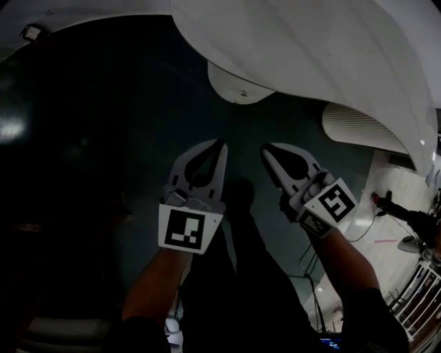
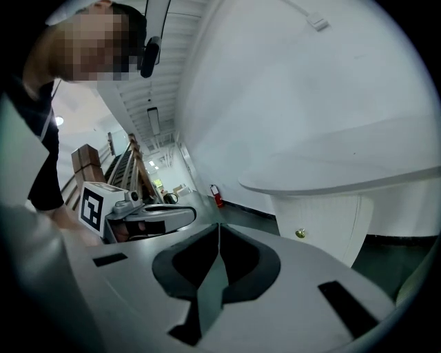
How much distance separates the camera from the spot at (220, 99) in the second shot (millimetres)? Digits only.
1009
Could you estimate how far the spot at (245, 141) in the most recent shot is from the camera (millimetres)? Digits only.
989
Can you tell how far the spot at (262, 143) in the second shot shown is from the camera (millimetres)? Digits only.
820
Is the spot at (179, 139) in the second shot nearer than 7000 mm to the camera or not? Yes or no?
yes
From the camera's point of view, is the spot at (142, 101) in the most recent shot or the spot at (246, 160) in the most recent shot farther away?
spot at (142, 101) in the most recent shot
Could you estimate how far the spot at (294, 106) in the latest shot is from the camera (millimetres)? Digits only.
486
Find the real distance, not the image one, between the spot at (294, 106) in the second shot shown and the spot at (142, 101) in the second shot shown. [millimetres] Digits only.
2777
